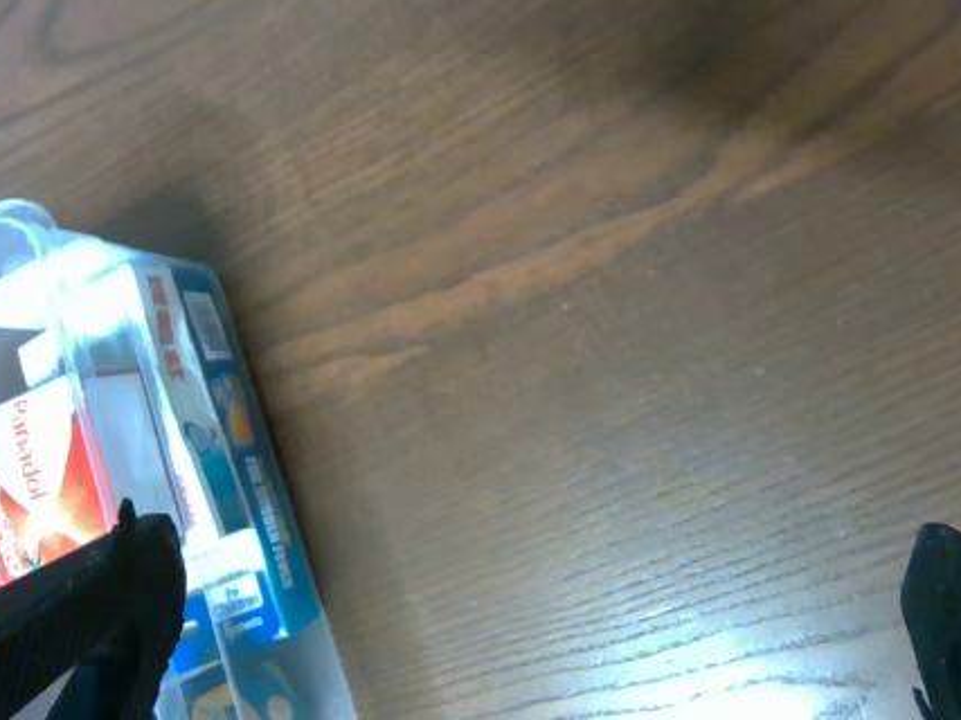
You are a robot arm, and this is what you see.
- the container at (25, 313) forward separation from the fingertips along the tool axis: 8.8 inches
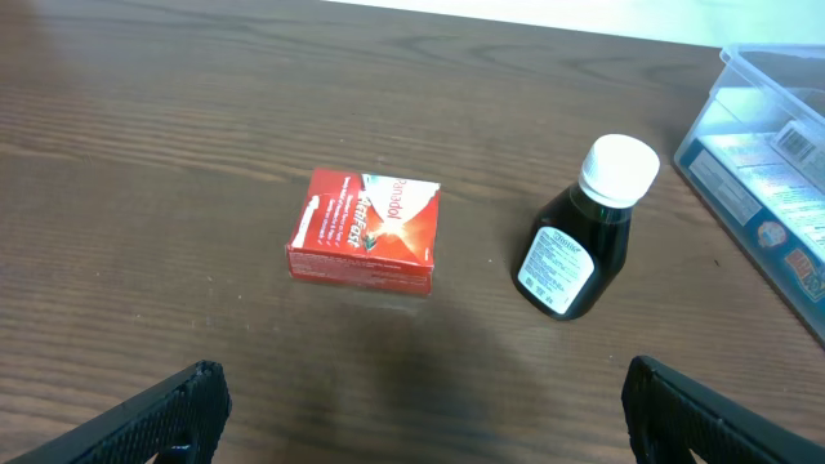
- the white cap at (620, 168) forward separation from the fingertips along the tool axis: 4.2 inches
